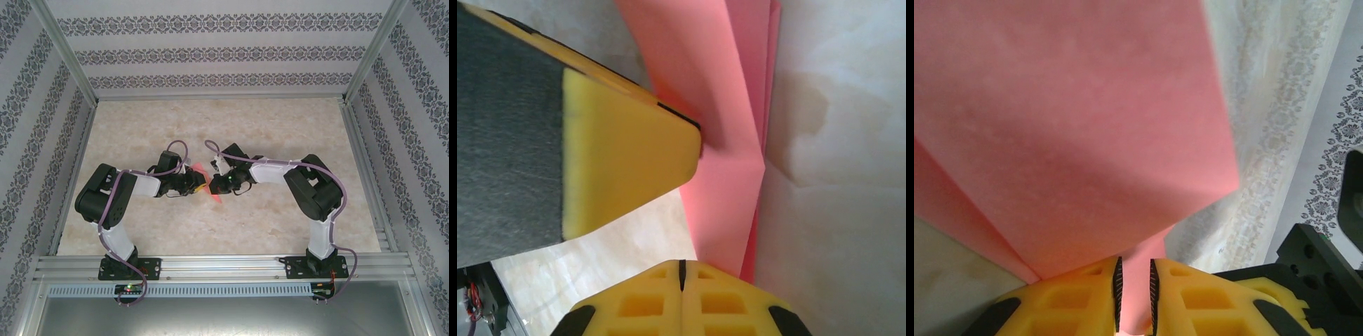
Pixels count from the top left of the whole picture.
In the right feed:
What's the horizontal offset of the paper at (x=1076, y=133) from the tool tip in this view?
left: 13 mm

